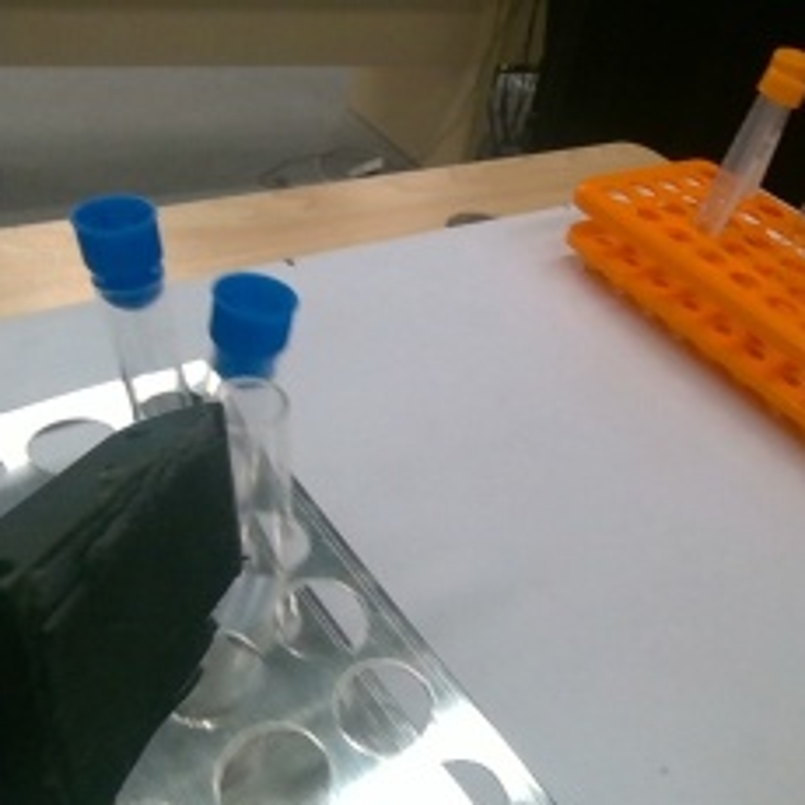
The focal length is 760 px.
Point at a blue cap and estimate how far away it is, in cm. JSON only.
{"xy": [113, 218], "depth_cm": 14.7}
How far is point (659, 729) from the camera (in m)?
0.233
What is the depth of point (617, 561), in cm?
28.1
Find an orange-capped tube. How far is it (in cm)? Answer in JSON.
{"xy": [789, 68], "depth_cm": 38.1}
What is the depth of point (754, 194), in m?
0.455
